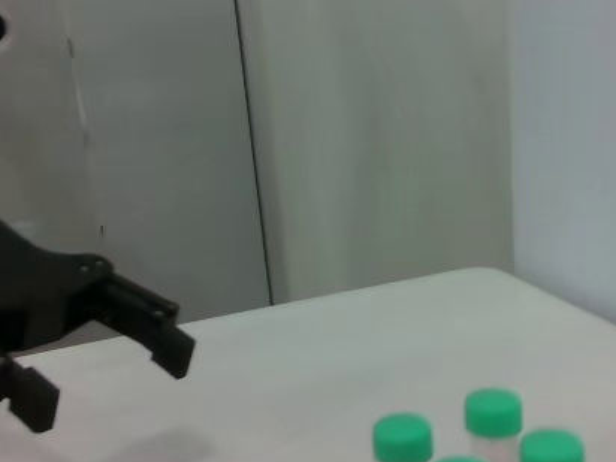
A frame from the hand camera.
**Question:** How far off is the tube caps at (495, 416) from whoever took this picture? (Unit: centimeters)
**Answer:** The range from the camera to the tube caps at (495, 416) is 31.5cm.

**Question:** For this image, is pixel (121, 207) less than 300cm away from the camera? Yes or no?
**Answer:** Yes

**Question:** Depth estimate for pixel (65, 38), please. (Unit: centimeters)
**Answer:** The camera is separated from pixel (65, 38) by 169.7cm.

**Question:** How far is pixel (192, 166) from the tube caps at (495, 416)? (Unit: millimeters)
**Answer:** From pixel (192, 166) to the tube caps at (495, 416) it is 1515mm.

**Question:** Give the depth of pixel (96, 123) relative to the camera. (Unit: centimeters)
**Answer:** The depth of pixel (96, 123) is 174.7cm.

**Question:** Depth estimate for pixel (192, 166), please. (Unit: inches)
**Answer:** Pixel (192, 166) sits 70.4in from the camera.

